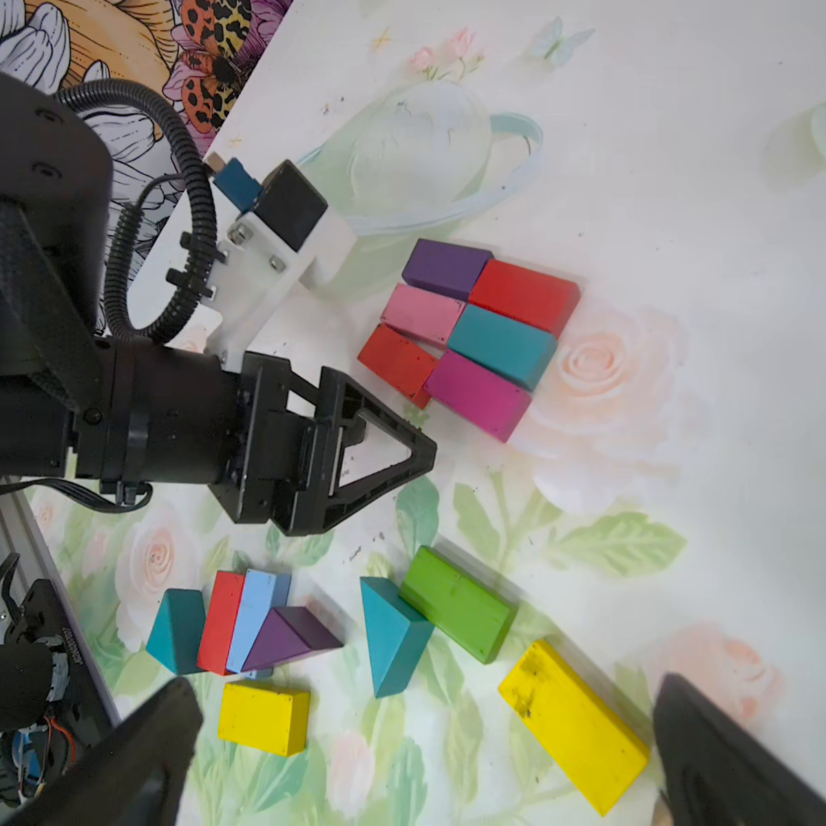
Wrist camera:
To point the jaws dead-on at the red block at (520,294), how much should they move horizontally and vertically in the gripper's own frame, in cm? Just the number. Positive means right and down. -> (5.6, -3.3)
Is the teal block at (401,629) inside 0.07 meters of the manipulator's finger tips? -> no
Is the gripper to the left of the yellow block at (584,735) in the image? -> yes
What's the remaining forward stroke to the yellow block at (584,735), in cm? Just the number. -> 6.1
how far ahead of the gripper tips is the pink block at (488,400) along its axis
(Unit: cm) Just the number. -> 18.5
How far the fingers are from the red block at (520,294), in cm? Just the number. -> 22.8
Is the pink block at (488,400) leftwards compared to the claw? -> no
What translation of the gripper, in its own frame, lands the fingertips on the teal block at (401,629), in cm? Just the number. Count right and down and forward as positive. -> (-1.3, 10.2, 10.6)
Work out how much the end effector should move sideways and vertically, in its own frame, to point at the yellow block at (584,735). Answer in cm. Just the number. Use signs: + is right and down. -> (6.8, 10.9)
